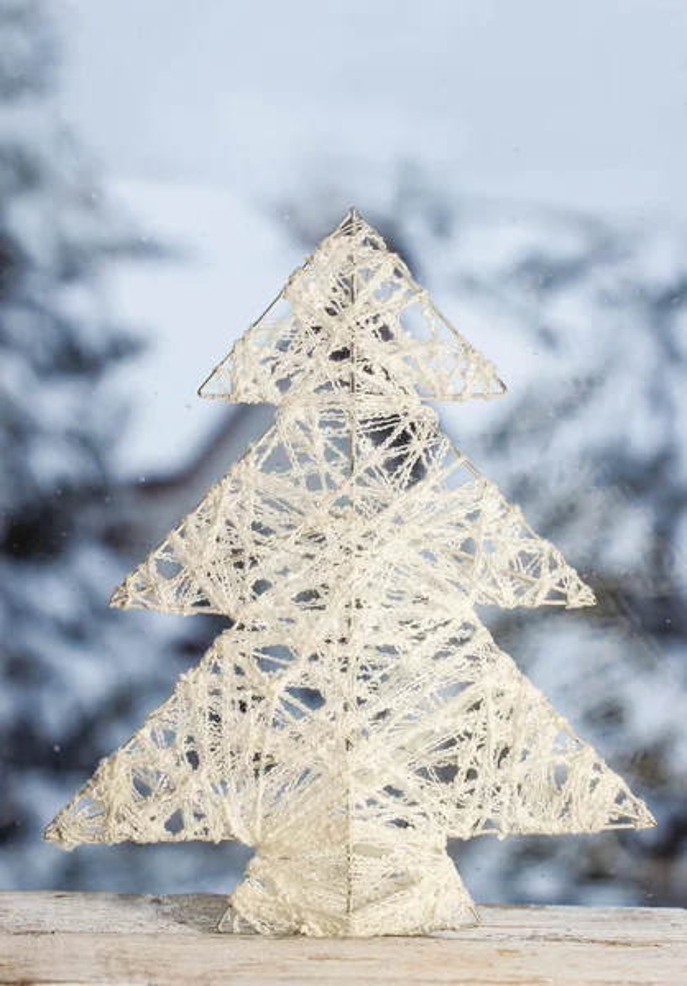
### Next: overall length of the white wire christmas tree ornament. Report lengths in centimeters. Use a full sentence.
The overall length of the white wire christmas tree ornament works out to 29.6 cm.

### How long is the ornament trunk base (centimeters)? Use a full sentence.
The estimated length of the ornament trunk base is 9.7 cm.

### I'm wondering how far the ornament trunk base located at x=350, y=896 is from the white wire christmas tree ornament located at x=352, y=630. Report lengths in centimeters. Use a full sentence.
distance from the white wire christmas tree ornament located at x=352, y=630 to the ornament trunk base located at x=350, y=896 is roughly 10.9 cm

